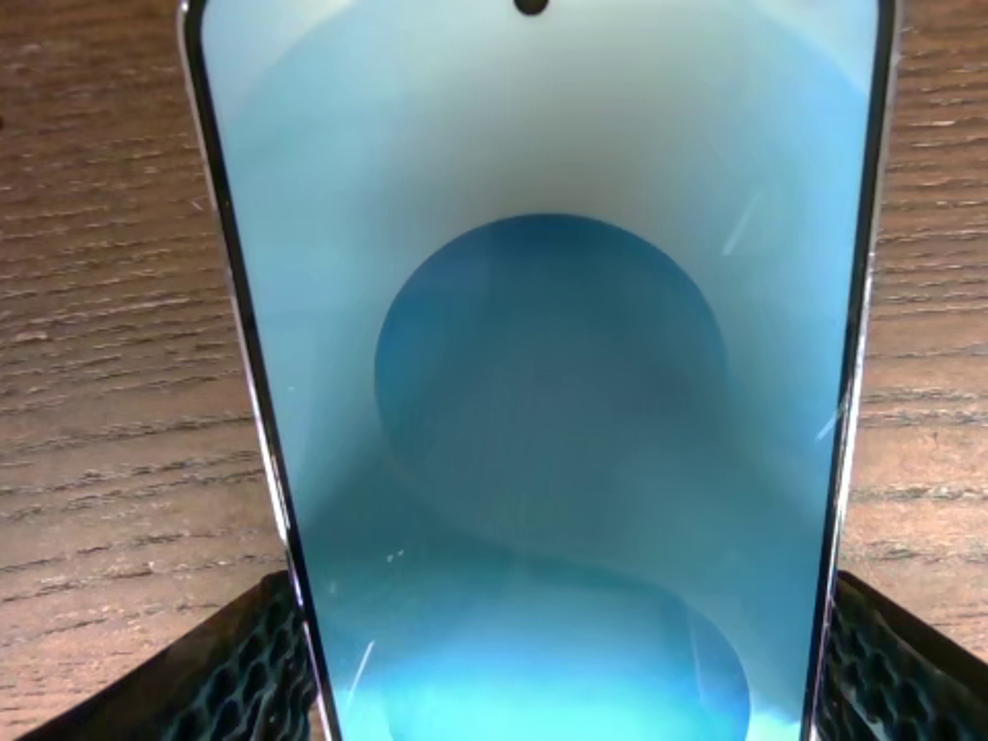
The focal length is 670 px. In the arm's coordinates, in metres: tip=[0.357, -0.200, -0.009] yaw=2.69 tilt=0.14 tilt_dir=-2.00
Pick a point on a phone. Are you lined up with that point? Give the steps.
Phone: pixel (542, 188)
Going straight down, the gripper lands at: (563, 607)
Offset right in the picture ≈ -0.002 m
Offset up in the picture ≈ 0.058 m
Picture right, in the arm's axes = (cos(yaw), sin(yaw)) = (cos(2.69), sin(2.69)) = (-0.900, 0.436)
Picture up, in the arm's axes = (-sin(yaw), cos(yaw)) = (-0.436, -0.900)
Move = offset right · picture right + offset up · picture up = -0.002 · (-0.900, 0.436) + 0.058 · (-0.436, -0.900) = (-0.023, -0.053) m
Goal = tip + move = (0.357, -0.200) + (-0.023, -0.053) = (0.334, -0.253) m
Length of the move = √((-0.023)² + (-0.053)²) = 0.058 m
Lined up (within 0.02 m)? 0.058 ≥ 0.02, so no
